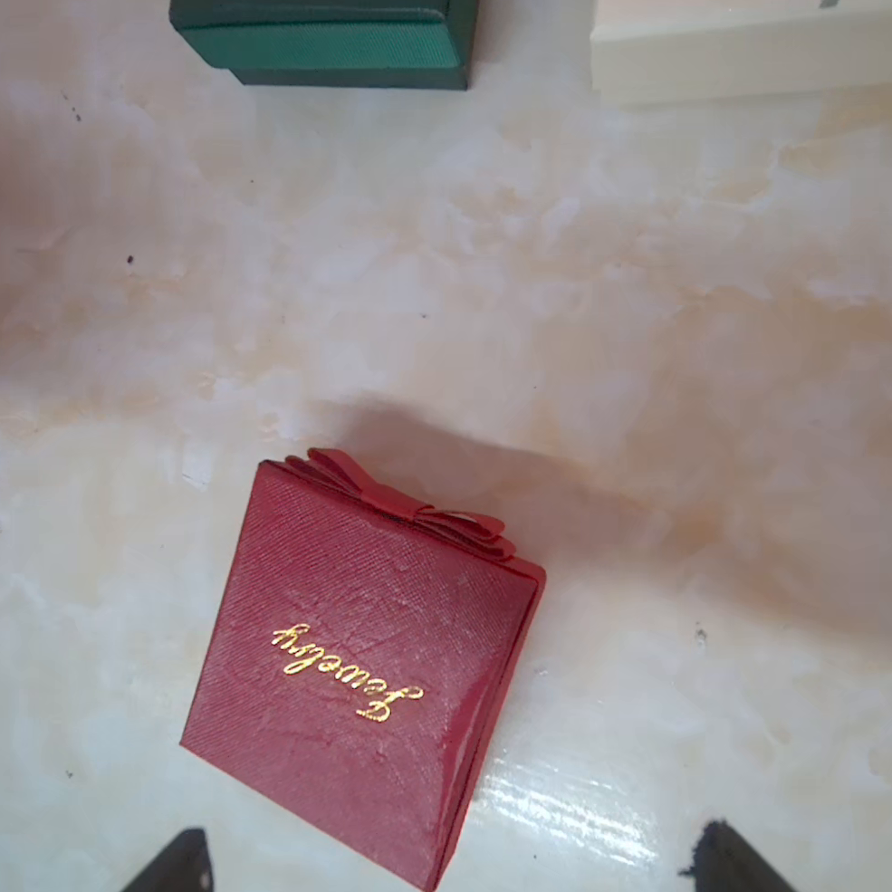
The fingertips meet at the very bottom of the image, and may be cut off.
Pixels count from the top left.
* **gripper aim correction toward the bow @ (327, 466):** left: 0.034 m / up: 0.025 m
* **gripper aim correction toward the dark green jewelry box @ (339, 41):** left: 0.032 m / up: 0.123 m
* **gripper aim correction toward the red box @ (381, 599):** left: 0.018 m / up: 0.002 m
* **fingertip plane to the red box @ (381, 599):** 0.067 m
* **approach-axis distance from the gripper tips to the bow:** 0.093 m
